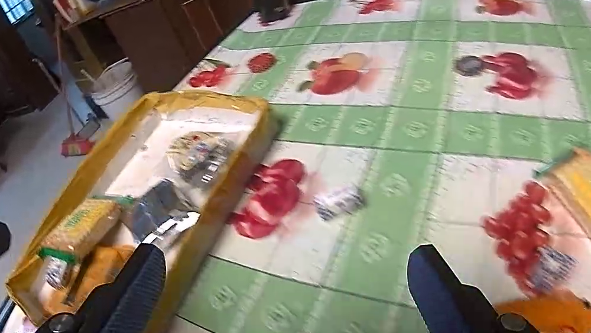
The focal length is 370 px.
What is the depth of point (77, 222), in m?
0.31
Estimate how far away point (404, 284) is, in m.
0.22
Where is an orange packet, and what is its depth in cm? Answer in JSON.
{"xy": [551, 320], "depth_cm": 14.1}
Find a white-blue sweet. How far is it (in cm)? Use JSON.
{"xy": [337, 202], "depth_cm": 27.1}
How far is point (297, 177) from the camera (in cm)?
32.5
